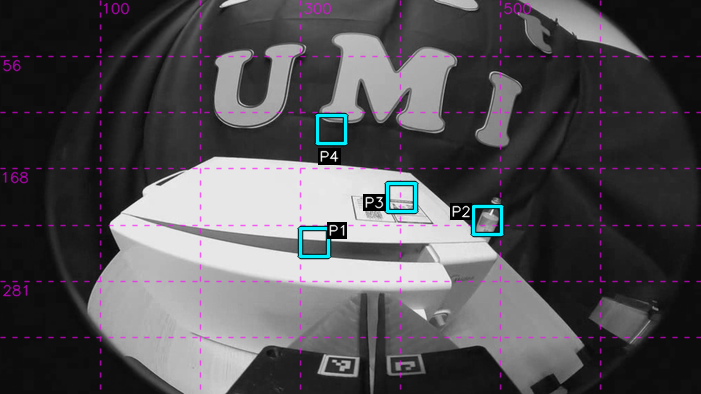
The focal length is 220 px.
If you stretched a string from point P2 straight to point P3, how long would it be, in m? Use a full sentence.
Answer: Measured point to point, point P2 and point P3 are 0.445 meters apart.
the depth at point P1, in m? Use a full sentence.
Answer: Relative to the camera, point P1 sits at a depth of 0.161 meters.
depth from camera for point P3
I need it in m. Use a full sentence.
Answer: The depth at point P3 is 0.262 meters.
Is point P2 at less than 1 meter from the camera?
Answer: yes
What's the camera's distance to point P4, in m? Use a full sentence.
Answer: The depth at point P4 is 0.563 meters.
